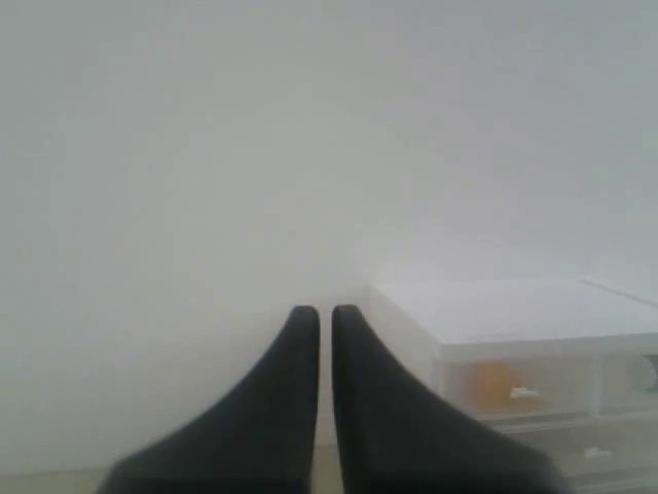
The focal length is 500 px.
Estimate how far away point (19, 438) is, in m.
0.660
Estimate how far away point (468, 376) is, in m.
0.510
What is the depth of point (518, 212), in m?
0.741
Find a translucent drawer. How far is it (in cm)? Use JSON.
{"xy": [499, 390], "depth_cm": 52.0}
